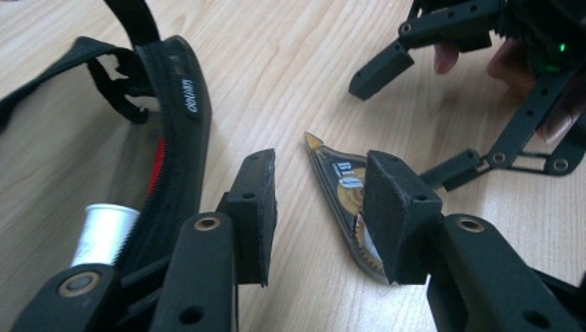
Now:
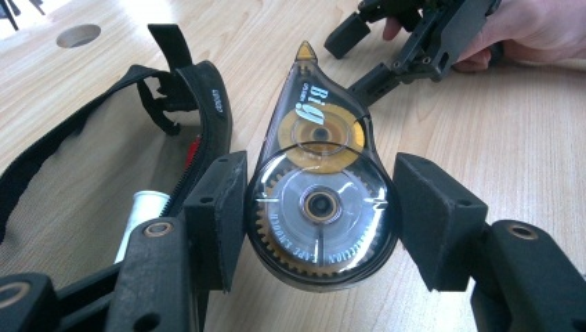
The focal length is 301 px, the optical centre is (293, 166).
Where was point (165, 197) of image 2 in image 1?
[124, 210]
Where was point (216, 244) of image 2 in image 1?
on the gripper
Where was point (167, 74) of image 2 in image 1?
[127, 51]
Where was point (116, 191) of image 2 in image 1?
[69, 194]
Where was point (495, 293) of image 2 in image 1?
on the gripper
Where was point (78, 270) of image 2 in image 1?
[17, 297]
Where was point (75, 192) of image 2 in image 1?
[15, 195]
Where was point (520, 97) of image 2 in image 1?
hidden
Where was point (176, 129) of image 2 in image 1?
[142, 116]
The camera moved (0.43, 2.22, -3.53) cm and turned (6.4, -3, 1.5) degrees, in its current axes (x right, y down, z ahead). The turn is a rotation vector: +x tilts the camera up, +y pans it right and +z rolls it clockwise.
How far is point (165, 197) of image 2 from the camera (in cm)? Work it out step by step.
Same point in image 1: (124, 210)
Lens distortion: small
Corrected for the turn = (124, 210) rotated by (-6.4, 3, -1.5) degrees = (142, 248)
Shift in y = 248 − 197 = 51 px
Pixels from centre = 248 − 166 = 82 px
Depth = (focal length × move down − pixels from centre × move ahead) ÷ shift = (301 × 2.22 − 82 × (-3.53)) ÷ 51 = (668.22 − (-289.46)) ÷ 51 = 957.68 ÷ 51 = 18.8 cm
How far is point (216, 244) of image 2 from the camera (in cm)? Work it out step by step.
Same point in image 1: it moves with the camera, so can't triangulate
Depth ≈ 7.2 cm
